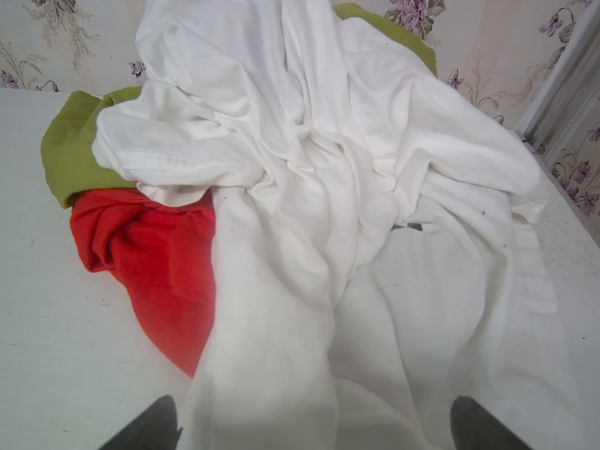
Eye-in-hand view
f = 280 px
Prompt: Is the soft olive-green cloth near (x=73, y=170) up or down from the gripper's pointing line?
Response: The gripper should go up.

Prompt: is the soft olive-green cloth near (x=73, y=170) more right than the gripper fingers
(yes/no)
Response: No.

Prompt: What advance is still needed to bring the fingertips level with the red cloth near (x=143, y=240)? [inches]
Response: Looks like 4.8 inches.

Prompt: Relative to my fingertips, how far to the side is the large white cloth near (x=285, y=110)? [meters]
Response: That's 0.015 meters to the left.

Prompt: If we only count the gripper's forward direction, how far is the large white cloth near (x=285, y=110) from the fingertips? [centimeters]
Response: About 15.7 centimeters.

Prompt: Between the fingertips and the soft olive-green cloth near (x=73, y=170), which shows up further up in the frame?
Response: The soft olive-green cloth near (x=73, y=170) is further up in the frame.

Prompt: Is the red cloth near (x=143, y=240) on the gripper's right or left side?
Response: Confirmed: left.

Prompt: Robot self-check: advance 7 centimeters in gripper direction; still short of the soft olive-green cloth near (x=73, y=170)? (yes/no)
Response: Yes.

